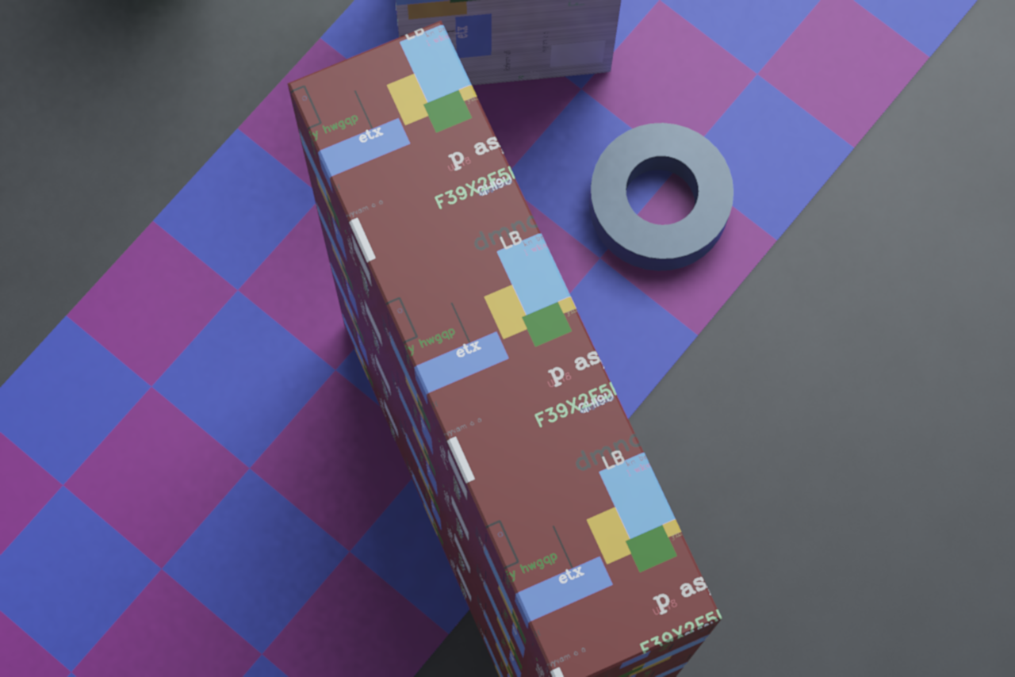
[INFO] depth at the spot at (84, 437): 94.9 centimeters
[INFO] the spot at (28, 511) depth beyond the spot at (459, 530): 16.4 centimeters
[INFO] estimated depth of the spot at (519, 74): 98.5 centimeters
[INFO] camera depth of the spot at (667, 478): 94.8 centimeters
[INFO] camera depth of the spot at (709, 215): 95.7 centimeters
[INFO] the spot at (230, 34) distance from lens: 99.8 centimeters
